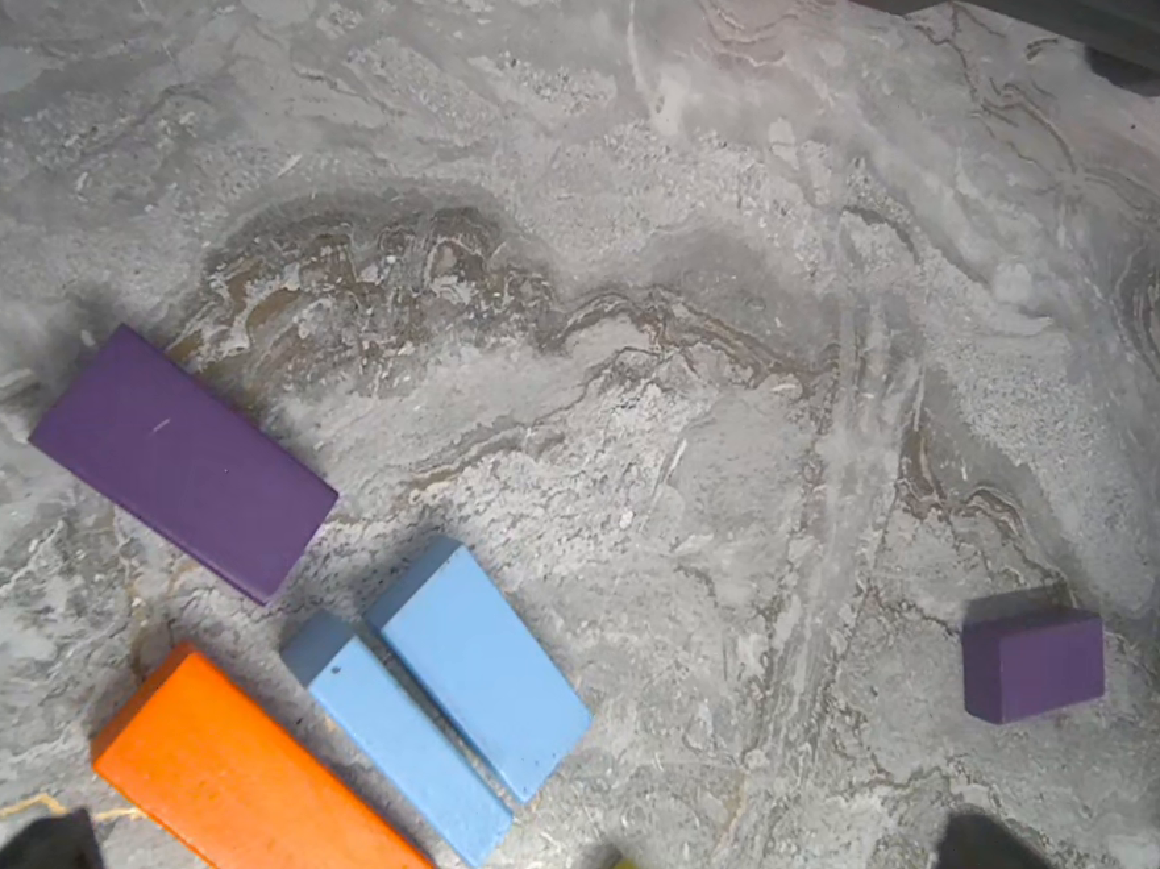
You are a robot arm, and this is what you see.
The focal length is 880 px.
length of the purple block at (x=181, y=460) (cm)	5.9
